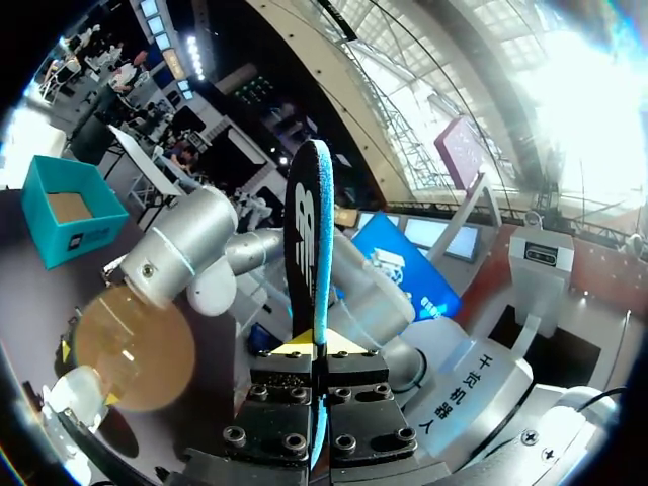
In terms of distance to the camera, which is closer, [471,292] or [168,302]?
[168,302]

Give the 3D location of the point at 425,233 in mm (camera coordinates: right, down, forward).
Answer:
(1649, -235, 3132)

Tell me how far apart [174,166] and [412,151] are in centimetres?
547.6

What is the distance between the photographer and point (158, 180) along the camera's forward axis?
1595mm

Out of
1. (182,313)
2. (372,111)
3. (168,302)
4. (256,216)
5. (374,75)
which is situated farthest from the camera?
(372,111)

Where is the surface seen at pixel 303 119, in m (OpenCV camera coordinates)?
(-0.563, -3.818, 5.560)

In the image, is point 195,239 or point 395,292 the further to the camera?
point 395,292

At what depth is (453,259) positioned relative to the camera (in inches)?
97.04

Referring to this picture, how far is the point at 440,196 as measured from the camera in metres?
4.602

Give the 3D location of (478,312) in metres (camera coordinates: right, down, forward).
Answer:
(1.574, 0.647, 1.670)

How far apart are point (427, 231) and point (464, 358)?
319.0cm

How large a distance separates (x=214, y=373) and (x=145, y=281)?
0.514 meters

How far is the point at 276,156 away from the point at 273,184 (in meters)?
0.863

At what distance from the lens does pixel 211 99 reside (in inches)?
187.00

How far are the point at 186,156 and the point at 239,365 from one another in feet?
10.702

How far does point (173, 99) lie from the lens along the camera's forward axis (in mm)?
4385

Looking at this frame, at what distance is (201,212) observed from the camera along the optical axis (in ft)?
0.847

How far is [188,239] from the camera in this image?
0.240m

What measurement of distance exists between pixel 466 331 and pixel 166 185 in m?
3.384

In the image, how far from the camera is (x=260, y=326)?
2517mm

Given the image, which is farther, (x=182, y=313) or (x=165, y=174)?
(x=165, y=174)

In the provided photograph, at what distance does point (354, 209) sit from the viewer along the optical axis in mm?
6118

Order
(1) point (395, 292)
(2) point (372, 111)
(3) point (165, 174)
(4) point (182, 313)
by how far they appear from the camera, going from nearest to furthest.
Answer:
(1) point (395, 292) → (4) point (182, 313) → (3) point (165, 174) → (2) point (372, 111)
